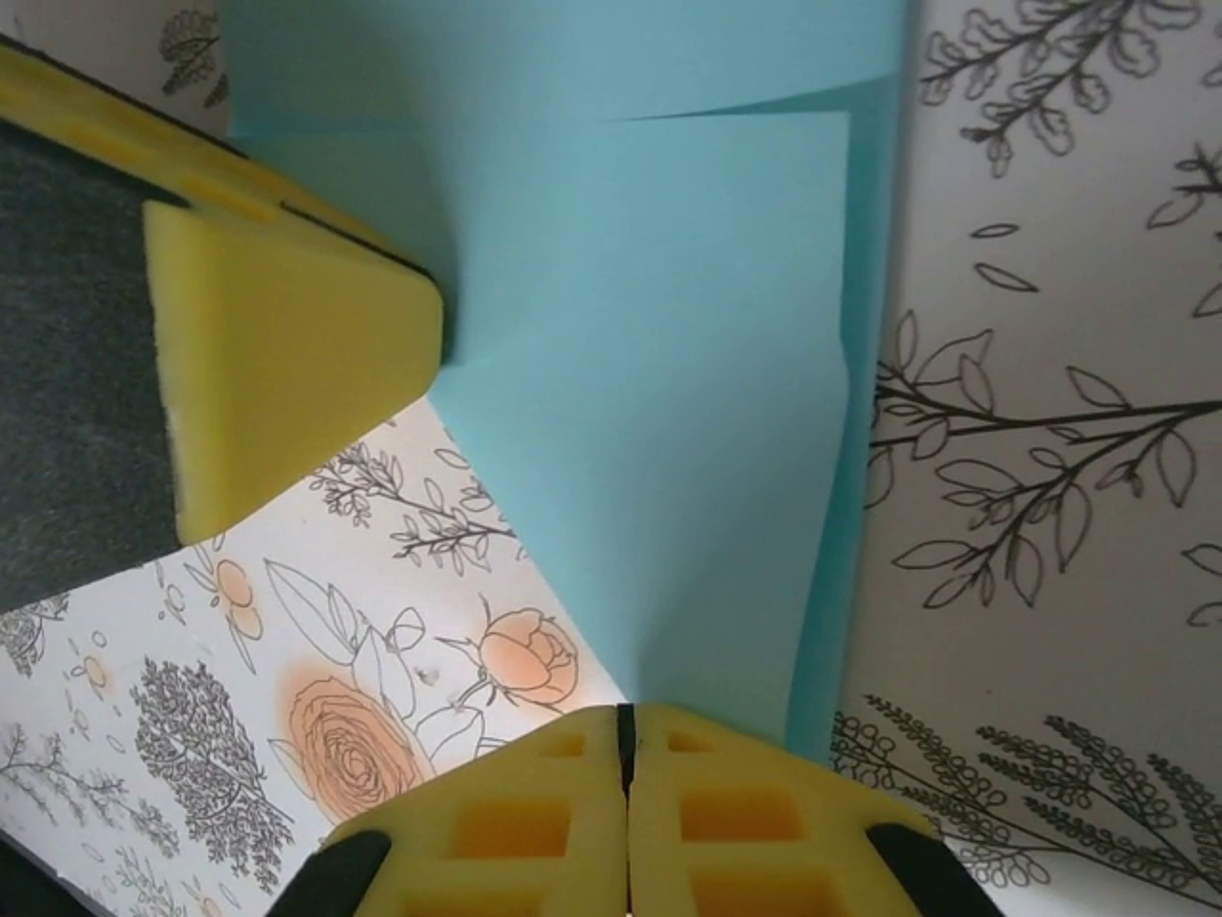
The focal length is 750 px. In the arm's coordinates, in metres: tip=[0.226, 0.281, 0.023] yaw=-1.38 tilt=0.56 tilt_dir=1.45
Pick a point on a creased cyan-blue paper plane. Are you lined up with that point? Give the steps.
Creased cyan-blue paper plane: pixel (663, 277)
Where the gripper would land: (665, 698)
Error right in the image ≈ 0.000 m
Error up in the image ≈ 0.056 m
Image right, in the arm's axes = (cos(yaw), sin(yaw)) = (cos(-1.38), sin(-1.38)) = (0.190, -0.982)
Image up, in the arm's axes = (-sin(yaw), cos(yaw)) = (0.982, 0.190)
Move = error right × image right + error up × image up = 0.000 × (0.190, -0.982) + 0.056 × (0.982, 0.190) = (0.055, 0.011) m
New position = tip + move = (0.226, 0.281) + (0.055, 0.011) = (0.281, 0.292) m
Distance to move = √(0.055² + 0.011²) = 0.056 m
Lined up (within 0.02 m)? 0.056 ≥ 0.02, so no
